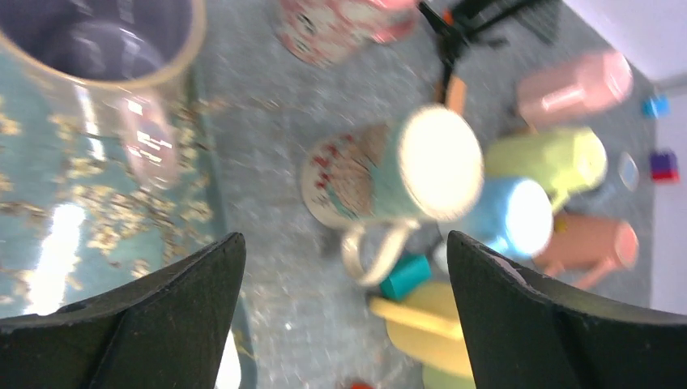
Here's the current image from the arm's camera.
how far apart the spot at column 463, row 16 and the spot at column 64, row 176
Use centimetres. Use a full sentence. The actual distance between the spot at column 463, row 16 and the spot at column 64, row 176 is close to 41.0 centimeters.
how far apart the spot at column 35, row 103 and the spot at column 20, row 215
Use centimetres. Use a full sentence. The actual distance between the spot at column 35, row 103 and the spot at column 20, row 215 is close to 7.3 centimeters.
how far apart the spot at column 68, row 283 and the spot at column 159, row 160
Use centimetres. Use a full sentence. The actual distance between the spot at column 68, row 283 and the spot at column 159, row 160 is close to 10.0 centimeters.
